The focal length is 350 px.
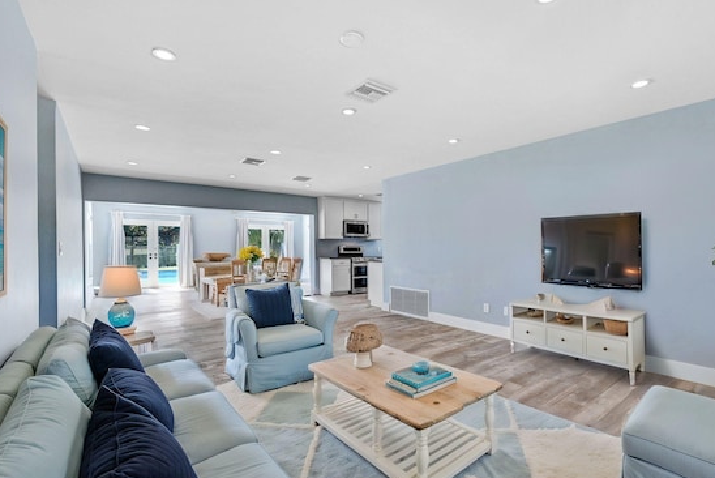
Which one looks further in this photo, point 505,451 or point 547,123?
point 547,123

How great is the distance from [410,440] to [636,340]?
2403 mm

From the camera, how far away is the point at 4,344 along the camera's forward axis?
1.65 meters

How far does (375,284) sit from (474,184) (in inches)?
118

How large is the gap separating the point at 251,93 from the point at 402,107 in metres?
1.31

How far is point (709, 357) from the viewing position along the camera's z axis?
282cm

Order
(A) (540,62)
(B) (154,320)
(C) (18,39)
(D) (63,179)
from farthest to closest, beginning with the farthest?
(B) (154,320) → (D) (63,179) → (A) (540,62) → (C) (18,39)

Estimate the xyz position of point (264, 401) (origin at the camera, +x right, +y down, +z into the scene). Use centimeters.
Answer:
(-74, 132, 282)

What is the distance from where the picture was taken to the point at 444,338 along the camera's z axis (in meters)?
4.46

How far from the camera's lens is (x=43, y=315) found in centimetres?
297

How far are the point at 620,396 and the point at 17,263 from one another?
13.4 feet

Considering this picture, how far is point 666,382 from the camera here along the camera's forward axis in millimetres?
2895

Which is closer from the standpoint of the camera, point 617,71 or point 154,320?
point 617,71

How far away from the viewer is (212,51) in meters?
2.39

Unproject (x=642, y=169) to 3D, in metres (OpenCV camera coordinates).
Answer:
(2.79, -0.68, 3.25)

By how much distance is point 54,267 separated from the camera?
3030 mm

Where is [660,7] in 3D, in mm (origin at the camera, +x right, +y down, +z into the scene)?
(1613, -1225, 1798)

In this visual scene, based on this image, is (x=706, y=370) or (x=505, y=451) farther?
(x=706, y=370)

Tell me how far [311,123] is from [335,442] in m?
2.90

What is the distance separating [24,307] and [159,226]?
30.8 feet

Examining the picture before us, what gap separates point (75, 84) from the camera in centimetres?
292

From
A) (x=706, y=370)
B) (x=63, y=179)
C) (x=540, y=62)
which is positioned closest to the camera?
(x=540, y=62)

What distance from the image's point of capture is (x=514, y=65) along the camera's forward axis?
2.42 m
